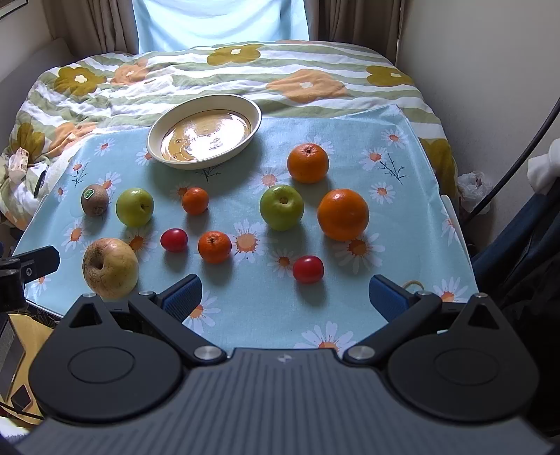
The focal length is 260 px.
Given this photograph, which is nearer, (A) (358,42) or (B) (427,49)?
(B) (427,49)

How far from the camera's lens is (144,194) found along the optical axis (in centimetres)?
30.6

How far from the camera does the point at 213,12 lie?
119.7 centimetres

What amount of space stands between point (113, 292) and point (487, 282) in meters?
0.56

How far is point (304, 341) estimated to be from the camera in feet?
0.79

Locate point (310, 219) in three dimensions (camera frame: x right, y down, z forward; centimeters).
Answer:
(3.4, 0.5, 32.8)

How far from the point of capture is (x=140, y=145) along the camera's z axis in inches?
16.90

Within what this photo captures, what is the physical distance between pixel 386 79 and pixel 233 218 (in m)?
0.92

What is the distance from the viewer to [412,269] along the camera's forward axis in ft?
0.93

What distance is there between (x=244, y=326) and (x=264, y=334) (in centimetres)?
2.2

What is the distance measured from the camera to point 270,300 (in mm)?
269

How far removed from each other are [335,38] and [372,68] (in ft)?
1.60

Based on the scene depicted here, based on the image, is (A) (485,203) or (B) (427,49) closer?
(A) (485,203)

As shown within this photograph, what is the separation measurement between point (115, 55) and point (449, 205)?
1.82 meters

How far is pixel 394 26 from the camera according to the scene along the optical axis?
3.497ft

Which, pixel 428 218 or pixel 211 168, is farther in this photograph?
pixel 211 168

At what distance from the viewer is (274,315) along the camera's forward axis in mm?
259

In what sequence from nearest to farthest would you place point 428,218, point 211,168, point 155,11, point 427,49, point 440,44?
point 428,218 → point 211,168 → point 440,44 → point 427,49 → point 155,11

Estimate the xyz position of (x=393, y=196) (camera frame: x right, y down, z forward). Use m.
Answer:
(0.157, -0.027, 0.347)

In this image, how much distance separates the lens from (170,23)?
1.22 metres

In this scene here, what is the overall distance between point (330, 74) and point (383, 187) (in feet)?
2.50

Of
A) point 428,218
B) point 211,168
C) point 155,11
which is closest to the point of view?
point 428,218

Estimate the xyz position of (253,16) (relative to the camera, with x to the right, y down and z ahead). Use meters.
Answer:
(-0.183, -1.222, 1.246)
